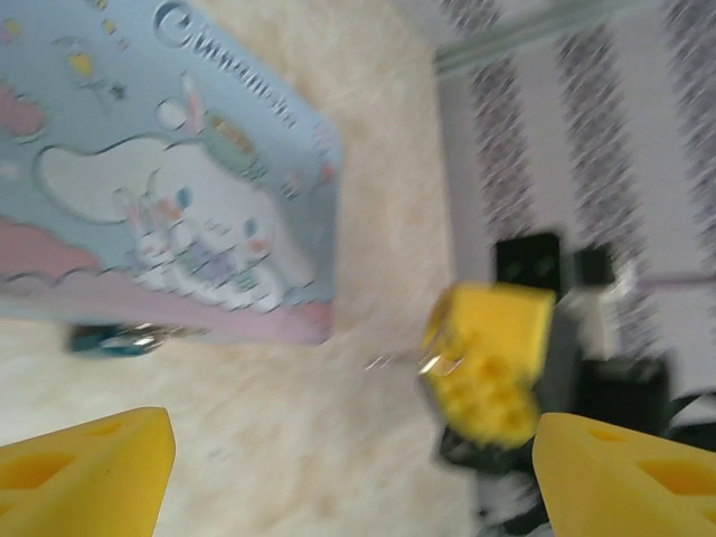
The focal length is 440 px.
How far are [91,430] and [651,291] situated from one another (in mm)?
672

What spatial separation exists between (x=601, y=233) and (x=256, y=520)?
1.894ft

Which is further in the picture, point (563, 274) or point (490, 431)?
point (563, 274)

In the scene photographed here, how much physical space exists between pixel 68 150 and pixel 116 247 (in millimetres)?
31

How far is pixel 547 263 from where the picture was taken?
0.765 ft

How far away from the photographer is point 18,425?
6.84 inches

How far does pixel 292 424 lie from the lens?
1.019 feet

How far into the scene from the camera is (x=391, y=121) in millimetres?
520

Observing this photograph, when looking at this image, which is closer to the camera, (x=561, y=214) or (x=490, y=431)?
(x=490, y=431)

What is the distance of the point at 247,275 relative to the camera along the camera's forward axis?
0.187m

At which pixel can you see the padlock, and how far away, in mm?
[118,338], 181 mm

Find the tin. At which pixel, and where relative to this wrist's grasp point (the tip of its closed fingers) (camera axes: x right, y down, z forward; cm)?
(168, 190), offset (-6.6, -6.4, 6.4)

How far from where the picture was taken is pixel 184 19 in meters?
0.172

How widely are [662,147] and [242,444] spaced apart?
2.111 feet

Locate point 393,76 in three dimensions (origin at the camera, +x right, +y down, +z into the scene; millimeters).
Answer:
(53, -242, 543)

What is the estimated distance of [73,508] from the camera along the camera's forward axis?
0.206 ft

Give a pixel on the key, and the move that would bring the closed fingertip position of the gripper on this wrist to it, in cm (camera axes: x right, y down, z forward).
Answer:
(401, 360), offset (5.3, 6.0, 37.4)

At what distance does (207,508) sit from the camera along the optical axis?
0.797 feet

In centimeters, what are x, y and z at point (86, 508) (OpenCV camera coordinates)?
(-4.0, 3.6, 6.6)

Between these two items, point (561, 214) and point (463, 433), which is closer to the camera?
point (463, 433)
